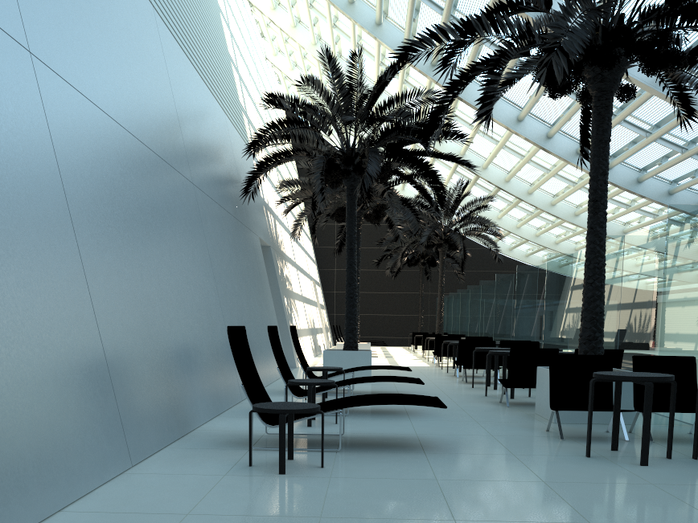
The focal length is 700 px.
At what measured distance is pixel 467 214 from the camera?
90.7ft

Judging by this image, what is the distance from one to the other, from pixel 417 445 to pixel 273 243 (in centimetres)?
1352

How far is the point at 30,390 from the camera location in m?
4.22

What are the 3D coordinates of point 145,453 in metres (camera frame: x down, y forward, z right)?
(1.63, 5.85, -1.76)

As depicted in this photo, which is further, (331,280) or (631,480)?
(331,280)

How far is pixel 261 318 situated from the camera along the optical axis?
14421 mm

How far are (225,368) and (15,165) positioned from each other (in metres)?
5.38

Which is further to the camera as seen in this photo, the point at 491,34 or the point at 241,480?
the point at 491,34

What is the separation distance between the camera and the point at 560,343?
14.1 metres

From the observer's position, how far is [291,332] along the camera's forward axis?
11.6 metres

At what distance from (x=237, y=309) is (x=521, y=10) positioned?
6046 millimetres

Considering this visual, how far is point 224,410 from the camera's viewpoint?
9161 mm

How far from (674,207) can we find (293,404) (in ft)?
18.1

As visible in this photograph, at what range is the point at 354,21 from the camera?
70.7ft

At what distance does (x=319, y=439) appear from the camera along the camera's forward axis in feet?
23.0

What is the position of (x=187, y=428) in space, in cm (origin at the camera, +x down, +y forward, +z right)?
(175, 727, -172)

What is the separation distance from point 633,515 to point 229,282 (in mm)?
8550

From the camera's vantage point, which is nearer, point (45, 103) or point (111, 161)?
point (45, 103)

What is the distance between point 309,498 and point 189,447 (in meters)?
2.29

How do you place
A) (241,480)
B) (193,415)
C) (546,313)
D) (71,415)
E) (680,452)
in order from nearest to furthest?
(71,415) < (241,480) < (680,452) < (193,415) < (546,313)

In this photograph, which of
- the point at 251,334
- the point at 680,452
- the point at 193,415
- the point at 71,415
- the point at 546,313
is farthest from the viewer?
the point at 546,313

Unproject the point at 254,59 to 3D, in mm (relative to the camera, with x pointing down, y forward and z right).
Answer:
(-7099, 27373, -3419)

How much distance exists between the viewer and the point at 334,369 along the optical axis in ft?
34.7
